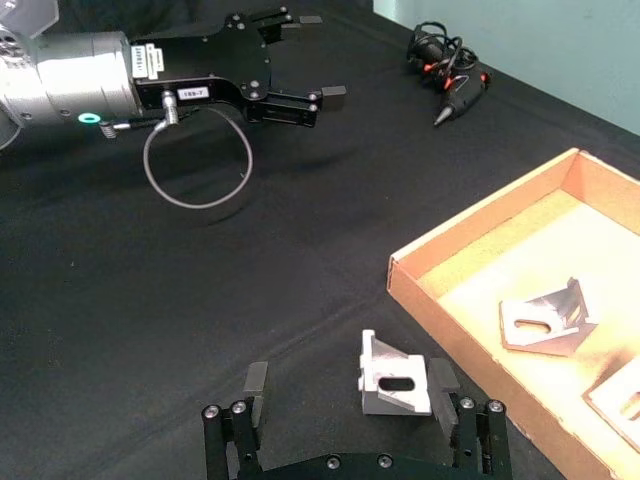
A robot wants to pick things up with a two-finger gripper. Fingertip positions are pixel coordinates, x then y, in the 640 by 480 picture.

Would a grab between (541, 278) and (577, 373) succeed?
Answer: Yes

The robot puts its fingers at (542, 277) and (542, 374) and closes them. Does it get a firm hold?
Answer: Yes

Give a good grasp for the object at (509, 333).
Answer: [[541, 285], [542, 363]]

